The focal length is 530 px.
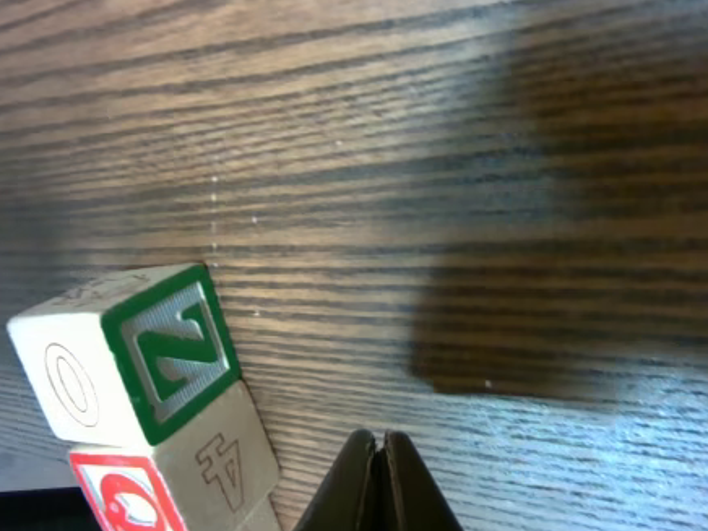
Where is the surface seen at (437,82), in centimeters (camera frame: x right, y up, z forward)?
(1.4, 3.0, 8.7)

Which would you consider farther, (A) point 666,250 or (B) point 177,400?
(B) point 177,400

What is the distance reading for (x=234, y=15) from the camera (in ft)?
0.325

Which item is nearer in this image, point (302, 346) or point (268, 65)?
point (268, 65)

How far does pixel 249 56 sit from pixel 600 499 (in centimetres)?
10.9

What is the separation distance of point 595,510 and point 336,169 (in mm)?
84

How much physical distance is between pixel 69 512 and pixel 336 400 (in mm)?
76

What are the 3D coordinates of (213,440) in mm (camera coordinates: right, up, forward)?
(-31, -39, 120)

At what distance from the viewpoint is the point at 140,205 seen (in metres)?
0.127

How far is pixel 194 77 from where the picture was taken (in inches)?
4.25

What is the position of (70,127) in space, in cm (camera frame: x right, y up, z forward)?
(-6.8, 3.3, 12.9)

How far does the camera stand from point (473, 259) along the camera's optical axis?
3.71 inches

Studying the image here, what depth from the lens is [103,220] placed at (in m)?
0.135

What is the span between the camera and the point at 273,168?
107mm

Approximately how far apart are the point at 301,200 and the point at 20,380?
0.445ft

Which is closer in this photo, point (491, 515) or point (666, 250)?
point (666, 250)

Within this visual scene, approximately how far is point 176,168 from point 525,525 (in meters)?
0.108

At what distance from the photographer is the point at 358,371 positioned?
115 mm

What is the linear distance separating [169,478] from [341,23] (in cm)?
9.4

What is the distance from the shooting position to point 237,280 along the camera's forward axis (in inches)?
4.77

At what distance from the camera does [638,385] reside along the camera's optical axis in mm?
89
